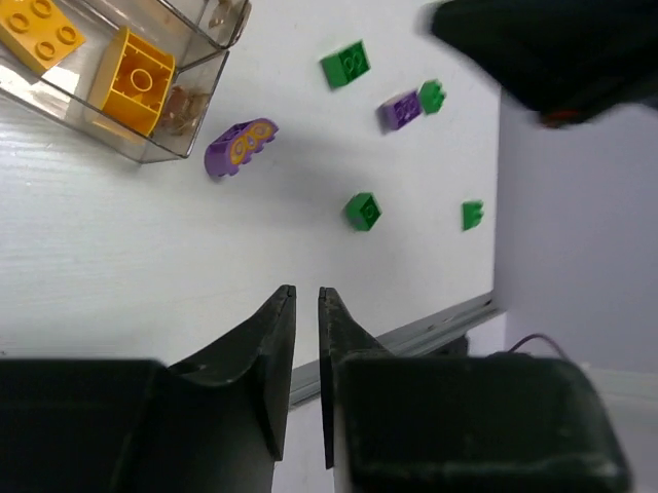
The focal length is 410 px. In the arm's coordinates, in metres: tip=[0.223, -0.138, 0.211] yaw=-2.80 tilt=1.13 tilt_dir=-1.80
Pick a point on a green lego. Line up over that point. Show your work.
Green lego: pixel (348, 64)
Going straight down, the gripper lands at: (106, 269)
Error right in the picture ≈ 0.225 m
Error up in the picture ≈ 0.202 m
Picture right, in the arm's axes = (cos(yaw), sin(yaw)) = (cos(-2.80), sin(-2.80)) = (-0.942, -0.335)
Picture up, in the arm's axes = (-sin(yaw), cos(yaw)) = (0.335, -0.942)
Move = error right × picture right + error up × picture up = 0.225 × (-0.942, -0.335) + 0.202 × (0.335, -0.942) = (-0.144, -0.266) m
Goal = tip + move = (0.223, -0.138) + (-0.144, -0.266) = (0.079, -0.404) m
Length of the move = √((-0.144)² + (-0.266)²) = 0.302 m
Lined up already (within 0.02 m)? 0.302 ≥ 0.02, so no
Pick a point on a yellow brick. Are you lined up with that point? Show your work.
Yellow brick: pixel (39, 35)
Going straight down, the gripper lands at: (106, 269)
Error right in the picture ≈ -0.043 m
Error up in the picture ≈ 0.135 m
Picture right, in the arm's axes = (cos(yaw), sin(yaw)) = (cos(-2.80), sin(-2.80)) = (-0.942, -0.335)
Picture up, in the arm's axes = (-sin(yaw), cos(yaw)) = (0.335, -0.942)
Move = error right × picture right + error up × picture up = -0.043 × (-0.942, -0.335) + 0.135 × (0.335, -0.942) = (0.086, -0.113) m
Goal = tip + move = (0.223, -0.138) + (0.086, -0.113) = (0.309, -0.251) m
Length of the move = √(0.086² + (-0.113)²) = 0.142 m
Lined up (within 0.02 m)? 0.142 ≥ 0.02, so no
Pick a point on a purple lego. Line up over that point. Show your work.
Purple lego: pixel (231, 149)
Going straight down, the gripper lands at: (106, 269)
Error right in the picture ≈ 0.079 m
Error up in the picture ≈ 0.090 m
Picture right, in the arm's axes = (cos(yaw), sin(yaw)) = (cos(-2.80), sin(-2.80)) = (-0.942, -0.335)
Picture up, in the arm's axes = (-sin(yaw), cos(yaw)) = (0.335, -0.942)
Move = error right × picture right + error up × picture up = 0.079 × (-0.942, -0.335) + 0.090 × (0.335, -0.942) = (-0.044, -0.111) m
Goal = tip + move = (0.223, -0.138) + (-0.044, -0.111) = (0.179, -0.249) m
Length of the move = √((-0.044)² + (-0.111)²) = 0.119 m
Lined up already (within 0.02 m)? 0.119 ≥ 0.02, so no
